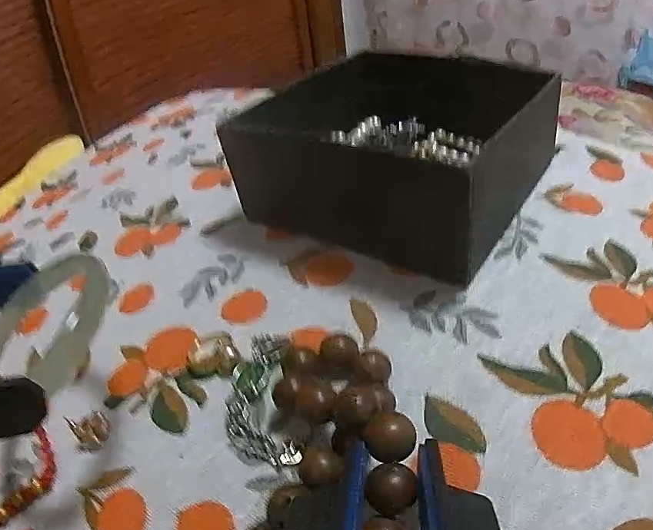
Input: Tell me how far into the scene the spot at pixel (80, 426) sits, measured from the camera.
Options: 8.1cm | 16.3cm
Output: 16.3cm
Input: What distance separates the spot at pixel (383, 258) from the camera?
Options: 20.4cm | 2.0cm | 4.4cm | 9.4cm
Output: 20.4cm
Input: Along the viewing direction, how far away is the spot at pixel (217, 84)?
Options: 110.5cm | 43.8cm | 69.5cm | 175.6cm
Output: 110.5cm
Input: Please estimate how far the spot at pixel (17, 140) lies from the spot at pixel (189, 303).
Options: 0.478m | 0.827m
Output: 0.827m
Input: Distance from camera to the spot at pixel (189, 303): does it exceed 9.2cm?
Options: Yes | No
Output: Yes
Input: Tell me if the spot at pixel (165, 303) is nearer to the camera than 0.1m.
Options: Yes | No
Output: No
